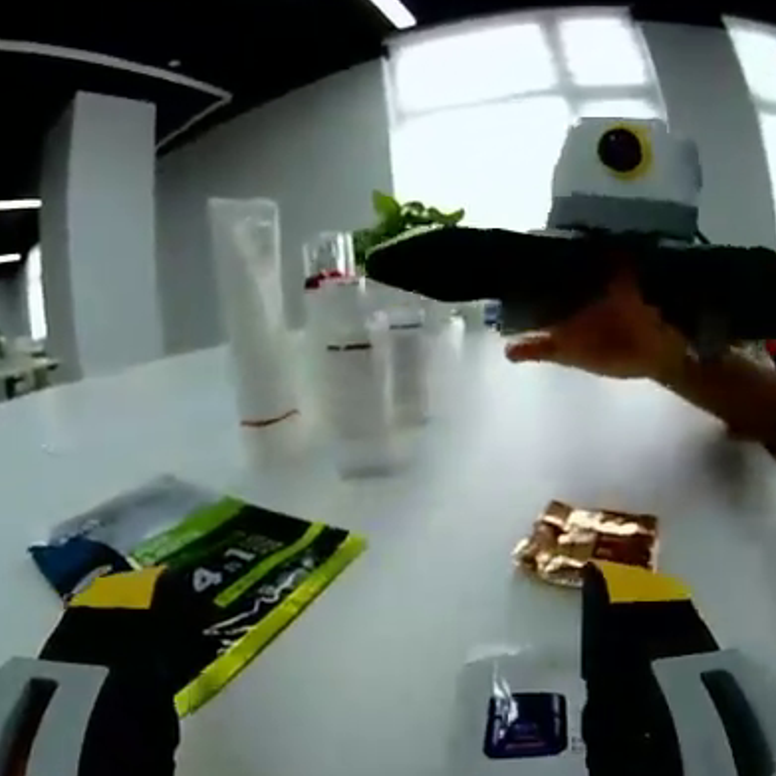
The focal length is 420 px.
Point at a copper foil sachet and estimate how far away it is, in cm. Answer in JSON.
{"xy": [588, 540], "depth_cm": 15.6}
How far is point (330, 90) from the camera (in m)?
2.481
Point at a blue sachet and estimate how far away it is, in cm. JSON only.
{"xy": [98, 538], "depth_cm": 18.0}
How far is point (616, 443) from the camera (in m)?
0.259
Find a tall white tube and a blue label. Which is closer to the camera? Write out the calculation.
Tall white tube: at (247, 306), depth ≈ 26.7 cm
Blue label: at (522, 729), depth ≈ 7.7 cm
Depths: 7.7 < 26.7
Closer to the camera: blue label
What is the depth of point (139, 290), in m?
2.586
